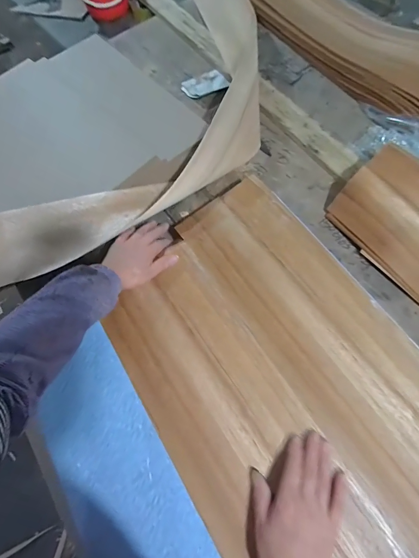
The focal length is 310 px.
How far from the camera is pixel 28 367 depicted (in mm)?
316

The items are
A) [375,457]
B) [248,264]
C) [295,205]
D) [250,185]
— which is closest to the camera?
[375,457]

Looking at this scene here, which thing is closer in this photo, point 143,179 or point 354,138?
point 143,179

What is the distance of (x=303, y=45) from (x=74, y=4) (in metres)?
0.904

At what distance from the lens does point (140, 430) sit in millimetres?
449

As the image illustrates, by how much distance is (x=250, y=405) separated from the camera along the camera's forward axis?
1.478ft

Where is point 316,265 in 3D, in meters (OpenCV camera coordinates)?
(0.185, -0.023, 0.527)

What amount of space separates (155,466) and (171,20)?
121.3 cm

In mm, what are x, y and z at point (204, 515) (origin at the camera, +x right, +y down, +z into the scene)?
(-6, 313, 404)

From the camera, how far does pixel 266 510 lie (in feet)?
1.244

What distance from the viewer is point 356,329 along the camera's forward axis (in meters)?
0.482

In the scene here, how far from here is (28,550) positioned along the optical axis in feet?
3.666

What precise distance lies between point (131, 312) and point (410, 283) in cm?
51.7

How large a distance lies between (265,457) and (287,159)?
2.049 ft

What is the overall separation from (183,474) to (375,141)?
77.7 centimetres

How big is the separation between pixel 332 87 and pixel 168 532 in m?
1.030

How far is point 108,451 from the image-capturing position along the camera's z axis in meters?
0.437

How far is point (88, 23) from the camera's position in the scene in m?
1.102

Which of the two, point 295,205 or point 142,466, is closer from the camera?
point 142,466

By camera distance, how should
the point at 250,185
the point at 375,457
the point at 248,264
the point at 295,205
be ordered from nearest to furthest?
the point at 375,457 → the point at 248,264 → the point at 250,185 → the point at 295,205

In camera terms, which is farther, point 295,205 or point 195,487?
point 295,205

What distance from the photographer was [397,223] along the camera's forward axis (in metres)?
0.576

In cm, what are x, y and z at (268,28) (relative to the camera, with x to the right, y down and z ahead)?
(17.8, -75.7, 92.2)
